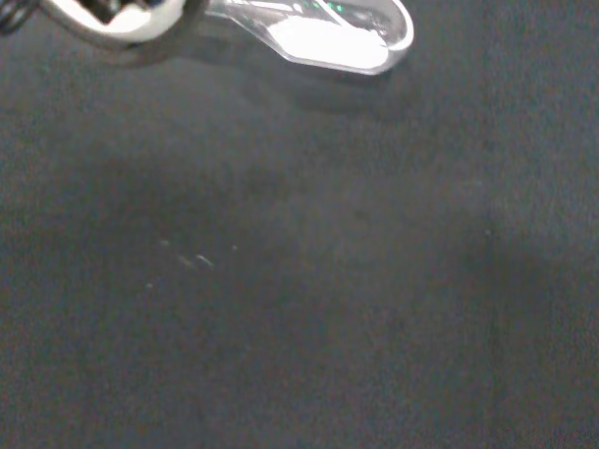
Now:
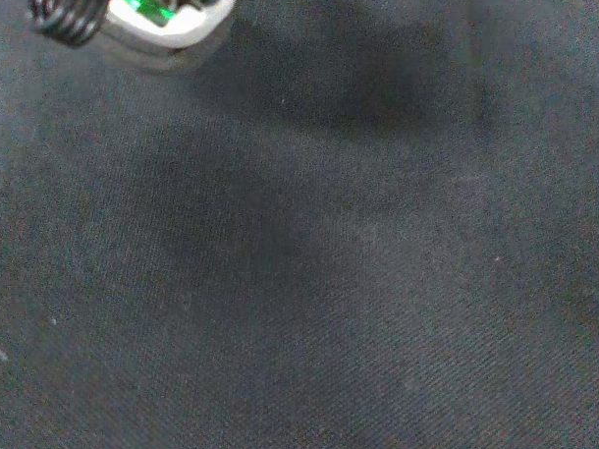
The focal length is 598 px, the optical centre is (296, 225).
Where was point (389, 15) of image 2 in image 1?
[437, 66]
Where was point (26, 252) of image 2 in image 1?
[217, 208]
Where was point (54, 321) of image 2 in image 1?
[235, 248]
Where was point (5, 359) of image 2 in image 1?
[211, 266]
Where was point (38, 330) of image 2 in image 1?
[227, 252]
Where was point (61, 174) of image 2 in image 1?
[233, 163]
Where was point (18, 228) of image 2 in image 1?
[211, 194]
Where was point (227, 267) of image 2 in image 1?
[330, 225]
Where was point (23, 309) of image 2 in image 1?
[218, 240]
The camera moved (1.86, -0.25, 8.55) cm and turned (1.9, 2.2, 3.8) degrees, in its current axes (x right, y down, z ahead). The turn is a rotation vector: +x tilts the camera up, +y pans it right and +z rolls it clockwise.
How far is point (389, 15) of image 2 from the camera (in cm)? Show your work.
Match in image 1: (437, 66)
Lens distortion: small
Without the rotation = (437, 66) rotated by (-1.9, -2.2, -3.8) degrees = (402, 80)
Parallax in y = 80 - 15 = 65 px
Pixels from centre = 80 - 225 = -145 px
Depth = (focal length × move down - pixels from centre × move ahead) / parallax = (598 × (-0.25) - (-145) × 8.55) / 65 = (-149.5 - (-1239.75)) / 65 = 1090.25 / 65 = 16.8 cm
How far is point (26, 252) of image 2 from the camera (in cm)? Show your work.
Match in image 1: (217, 208)
Lens distortion: small
Without the rotation = (217, 208) rotated by (-1.9, -2.2, -3.8) degrees = (193, 234)
Parallax in x = 193 - 26 = 167 px
Pixels from centre = 193 - 296 = -103 px
Depth = (focal length × move right - pixels from centre × move ahead) / parallax = (598 × 1.86 - (-103) × 8.55) / 167 = (1112.28 - (-880.65)) / 167 = 1992.93 / 167 = 11.9 cm
